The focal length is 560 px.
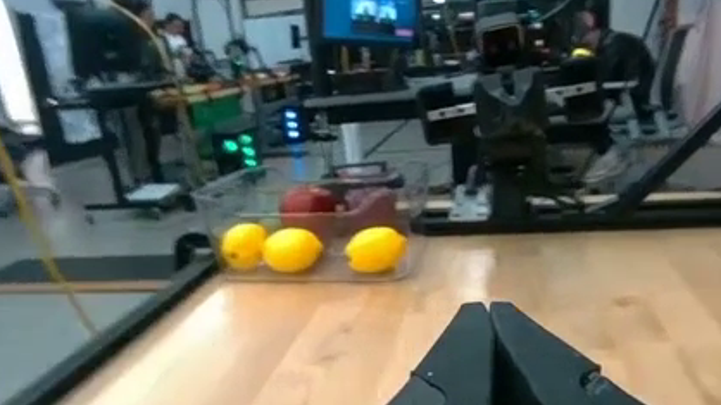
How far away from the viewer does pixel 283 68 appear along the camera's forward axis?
224.21 inches

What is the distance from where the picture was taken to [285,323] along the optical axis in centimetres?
55.6

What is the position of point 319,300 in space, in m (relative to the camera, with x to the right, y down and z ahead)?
(-0.042, 0.105, 0.598)

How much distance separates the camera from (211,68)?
212.25 inches

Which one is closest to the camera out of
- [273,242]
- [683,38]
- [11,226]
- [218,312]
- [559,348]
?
[559,348]

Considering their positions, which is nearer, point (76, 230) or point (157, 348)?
point (157, 348)

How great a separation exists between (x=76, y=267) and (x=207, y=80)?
7.725 ft

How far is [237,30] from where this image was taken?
5.719 metres

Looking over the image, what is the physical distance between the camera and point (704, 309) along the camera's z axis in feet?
1.550

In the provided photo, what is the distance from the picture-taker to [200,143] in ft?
16.778

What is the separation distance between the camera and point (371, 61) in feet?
5.132

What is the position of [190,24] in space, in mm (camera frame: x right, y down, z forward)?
(-1523, -1609, 5464)

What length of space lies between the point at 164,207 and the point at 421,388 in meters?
4.762

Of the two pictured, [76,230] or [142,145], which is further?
[142,145]

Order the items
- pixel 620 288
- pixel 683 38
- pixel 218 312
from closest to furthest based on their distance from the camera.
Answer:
pixel 620 288 → pixel 218 312 → pixel 683 38

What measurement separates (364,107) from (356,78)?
9.3 centimetres

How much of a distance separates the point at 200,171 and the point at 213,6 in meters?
1.782

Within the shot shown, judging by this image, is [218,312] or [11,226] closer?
[218,312]

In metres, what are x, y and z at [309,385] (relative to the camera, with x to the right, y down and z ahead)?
(-0.040, 0.145, 0.442)

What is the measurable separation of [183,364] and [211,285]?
185mm

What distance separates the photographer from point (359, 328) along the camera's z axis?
1.730ft

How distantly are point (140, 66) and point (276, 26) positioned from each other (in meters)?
1.488

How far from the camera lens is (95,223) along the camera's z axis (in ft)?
14.838
